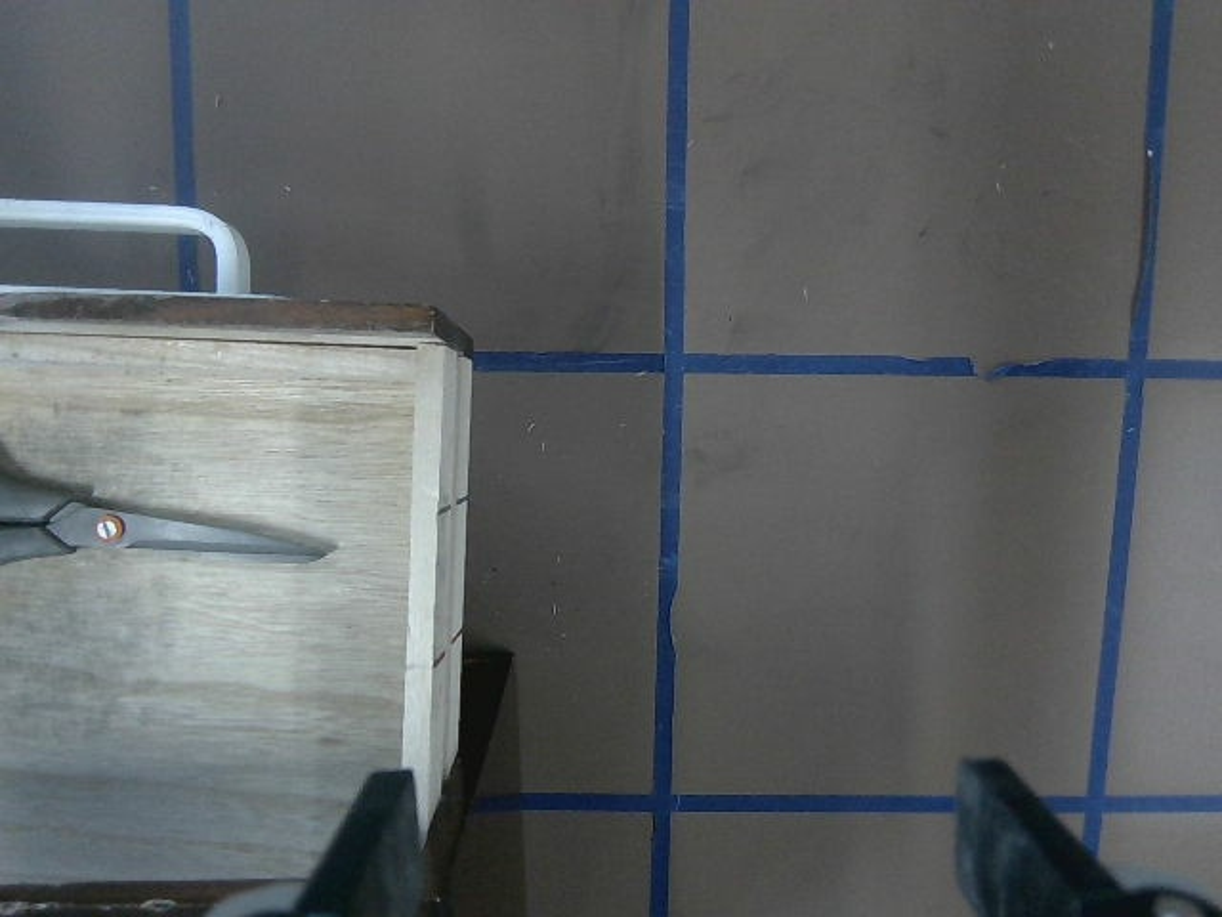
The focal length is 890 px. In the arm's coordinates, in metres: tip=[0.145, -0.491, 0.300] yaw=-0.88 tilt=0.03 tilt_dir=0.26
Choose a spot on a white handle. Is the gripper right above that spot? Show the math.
White handle: at (23, 214)
Going straight down, the gripper lands at: (635, 529)
Gap right in the picture ≈ -0.211 m
Gap up in the picture ≈ 0.136 m
Picture right, in the arm's axes = (cos(yaw), sin(yaw)) = (cos(-0.88), sin(-0.88)) = (0.637, -0.771)
Picture up, in the arm's axes = (-sin(yaw), cos(yaw)) = (0.771, 0.637)
Move = gap right × picture right + gap up × picture up = -0.211 × (0.637, -0.771) + 0.136 × (0.771, 0.637) = (-0.030, 0.249) m
Goal = tip + move = (0.145, -0.491) + (-0.030, 0.249) = (0.115, -0.242) m
Distance to move = √((-0.030)² + 0.249²) = 0.251 m
Lined up (within 0.02 m)? 0.251 ≥ 0.02, so no
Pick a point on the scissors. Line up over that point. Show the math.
Scissors: at (44, 524)
Going straight down, the gripper lands at: (635, 529)
Gap right in the picture ≈ -0.227 m
Gap up in the picture ≈ 0.025 m
Picture right, in the arm's axes = (cos(yaw), sin(yaw)) = (cos(-0.88), sin(-0.88)) = (0.637, -0.771)
Picture up, in the arm's axes = (-sin(yaw), cos(yaw)) = (0.771, 0.637)
Move = gap right × picture right + gap up × picture up = -0.227 × (0.637, -0.771) + 0.025 × (0.771, 0.637) = (-0.125, 0.191) m
Goal = tip + move = (0.145, -0.491) + (-0.125, 0.191) = (0.020, -0.300) m
Distance to move = √((-0.125)² + 0.191²) = 0.228 m
Lined up before the move (within 0.02 m)? 0.228 ≥ 0.02, so no
